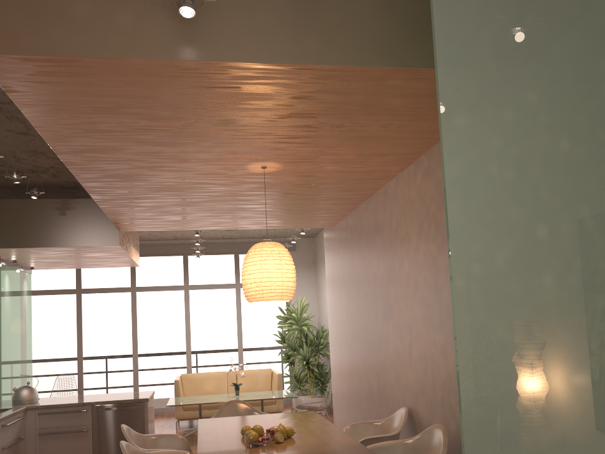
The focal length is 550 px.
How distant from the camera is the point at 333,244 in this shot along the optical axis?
6.94 meters

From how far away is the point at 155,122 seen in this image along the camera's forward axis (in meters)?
3.28

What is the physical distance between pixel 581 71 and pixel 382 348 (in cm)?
375

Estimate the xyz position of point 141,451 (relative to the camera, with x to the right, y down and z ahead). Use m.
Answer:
(-1.13, 1.57, 3.71)

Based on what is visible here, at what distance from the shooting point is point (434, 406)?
3.95 metres

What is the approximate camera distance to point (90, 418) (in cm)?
542

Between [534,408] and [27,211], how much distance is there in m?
6.27

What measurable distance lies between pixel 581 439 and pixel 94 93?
2611mm

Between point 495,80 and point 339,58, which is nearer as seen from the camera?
point 495,80

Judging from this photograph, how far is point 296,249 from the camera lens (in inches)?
449

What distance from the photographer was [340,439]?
3517 mm

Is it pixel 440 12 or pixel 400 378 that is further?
pixel 400 378

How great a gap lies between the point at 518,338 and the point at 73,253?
21.1ft

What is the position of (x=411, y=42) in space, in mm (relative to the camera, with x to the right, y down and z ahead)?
(533, -896, 2804)

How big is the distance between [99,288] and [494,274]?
10121 mm

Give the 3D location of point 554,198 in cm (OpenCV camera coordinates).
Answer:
(72, -8, 159)

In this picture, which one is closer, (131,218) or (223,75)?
(223,75)

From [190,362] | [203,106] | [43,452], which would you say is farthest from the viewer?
[190,362]

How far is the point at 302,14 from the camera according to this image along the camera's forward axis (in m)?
2.72

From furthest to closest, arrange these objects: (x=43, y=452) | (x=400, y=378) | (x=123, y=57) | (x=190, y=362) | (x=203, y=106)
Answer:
(x=190, y=362)
(x=43, y=452)
(x=400, y=378)
(x=203, y=106)
(x=123, y=57)

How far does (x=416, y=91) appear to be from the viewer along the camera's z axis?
305 cm

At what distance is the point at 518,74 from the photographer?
5.39 feet

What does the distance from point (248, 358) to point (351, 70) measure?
882cm
